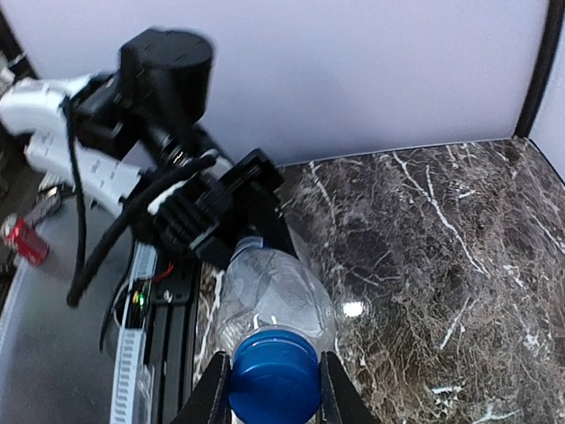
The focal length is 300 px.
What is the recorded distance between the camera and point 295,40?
423mm

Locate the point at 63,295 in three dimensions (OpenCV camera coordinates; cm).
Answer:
(-40.9, 16.0, 47.2)

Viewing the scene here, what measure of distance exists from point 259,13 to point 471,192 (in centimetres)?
44.8

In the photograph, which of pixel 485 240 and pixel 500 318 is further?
pixel 485 240

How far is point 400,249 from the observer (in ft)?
1.344

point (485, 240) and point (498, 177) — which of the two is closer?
point (485, 240)

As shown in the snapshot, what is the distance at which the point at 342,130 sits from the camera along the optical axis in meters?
0.559

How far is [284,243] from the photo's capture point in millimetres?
217

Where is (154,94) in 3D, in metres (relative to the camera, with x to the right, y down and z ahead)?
(-0.082, -0.081, 0.187)

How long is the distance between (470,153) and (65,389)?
83.7 cm

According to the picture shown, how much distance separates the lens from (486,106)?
52.2 cm

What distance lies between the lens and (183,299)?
421 millimetres

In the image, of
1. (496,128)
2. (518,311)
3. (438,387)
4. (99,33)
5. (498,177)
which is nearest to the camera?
(438,387)

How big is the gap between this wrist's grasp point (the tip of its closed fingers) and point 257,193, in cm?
14.3

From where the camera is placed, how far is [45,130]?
10.04 inches

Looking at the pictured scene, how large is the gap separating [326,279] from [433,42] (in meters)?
0.444

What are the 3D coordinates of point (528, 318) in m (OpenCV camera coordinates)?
(0.347, 0.144, 0.293)

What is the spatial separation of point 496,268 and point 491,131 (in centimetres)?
39.8

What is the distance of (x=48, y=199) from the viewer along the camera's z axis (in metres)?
0.654

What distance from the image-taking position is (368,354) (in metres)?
0.330

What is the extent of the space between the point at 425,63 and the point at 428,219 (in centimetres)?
28.4

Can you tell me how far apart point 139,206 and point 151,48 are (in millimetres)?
124

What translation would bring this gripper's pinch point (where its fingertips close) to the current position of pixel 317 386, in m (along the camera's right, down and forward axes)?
(0.012, -0.001, -0.016)

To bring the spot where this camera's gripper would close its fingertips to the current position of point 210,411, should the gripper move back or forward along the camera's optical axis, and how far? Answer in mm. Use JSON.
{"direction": "back", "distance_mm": 33}

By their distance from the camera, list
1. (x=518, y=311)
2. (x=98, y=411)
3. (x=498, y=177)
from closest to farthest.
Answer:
1. (x=518, y=311)
2. (x=98, y=411)
3. (x=498, y=177)

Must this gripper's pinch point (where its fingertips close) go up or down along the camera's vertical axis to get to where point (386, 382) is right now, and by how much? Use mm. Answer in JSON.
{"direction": "down", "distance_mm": 149}

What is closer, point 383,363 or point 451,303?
point 383,363
